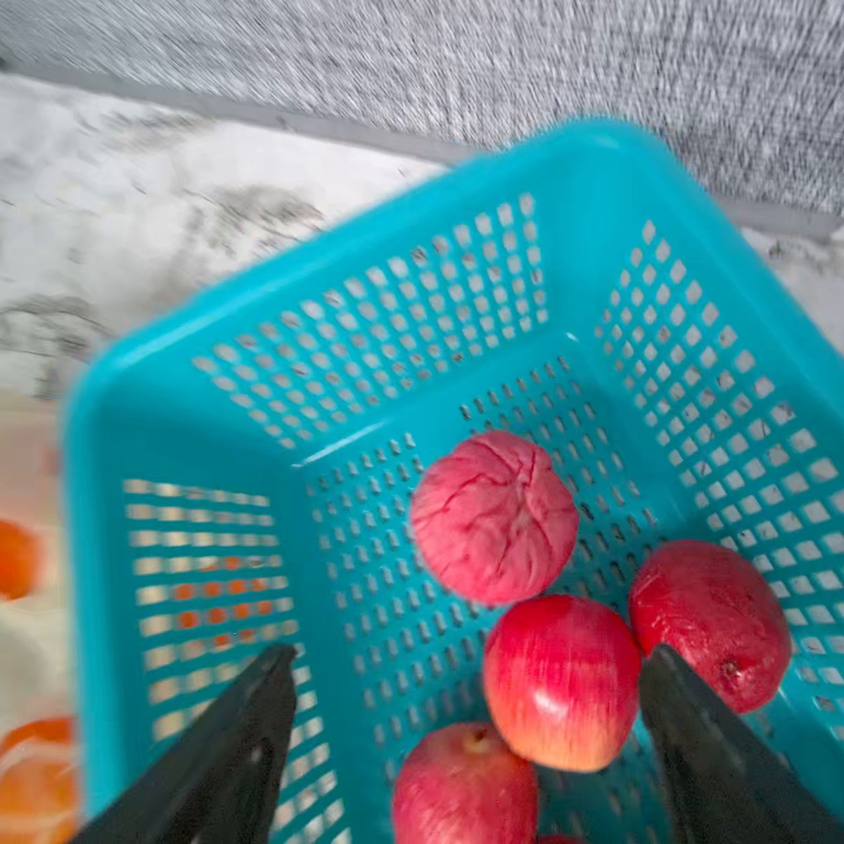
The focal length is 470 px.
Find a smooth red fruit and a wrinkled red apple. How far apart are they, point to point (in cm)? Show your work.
Smooth red fruit: pixel (561, 648), depth ≈ 18.0 cm
Wrinkled red apple: pixel (467, 789), depth ≈ 17.2 cm
Gap across the image ≈ 5.7 cm
Depth gap = 18.0 − 17.2 = 0.8 cm
Total distance = √(gap across the image² + depth gap²) = √(5.7² + 0.8²) = 5.8 cm
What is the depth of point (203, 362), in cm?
20.3
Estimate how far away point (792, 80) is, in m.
0.230
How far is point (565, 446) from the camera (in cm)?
25.7
